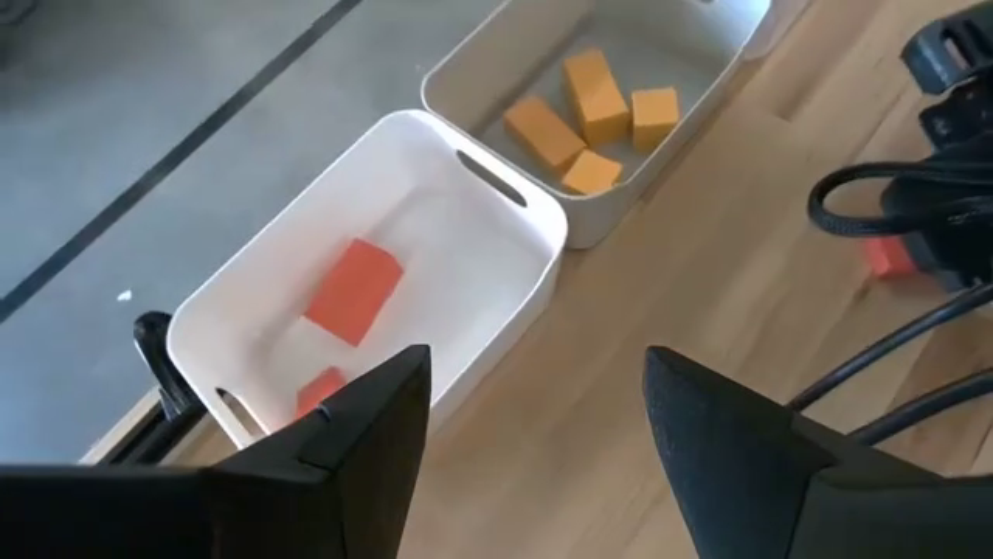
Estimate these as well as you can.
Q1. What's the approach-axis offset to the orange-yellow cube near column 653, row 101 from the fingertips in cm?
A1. ~26.3cm

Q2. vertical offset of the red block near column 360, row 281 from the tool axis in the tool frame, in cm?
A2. down 5.5cm

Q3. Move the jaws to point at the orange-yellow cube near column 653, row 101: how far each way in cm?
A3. right 9.3cm, up 5.6cm

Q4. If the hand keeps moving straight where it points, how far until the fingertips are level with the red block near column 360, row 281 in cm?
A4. ~21.2cm

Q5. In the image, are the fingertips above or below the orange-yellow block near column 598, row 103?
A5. below

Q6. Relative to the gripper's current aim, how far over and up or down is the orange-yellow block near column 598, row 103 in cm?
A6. right 5.6cm, up 5.5cm

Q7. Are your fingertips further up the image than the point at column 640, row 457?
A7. yes

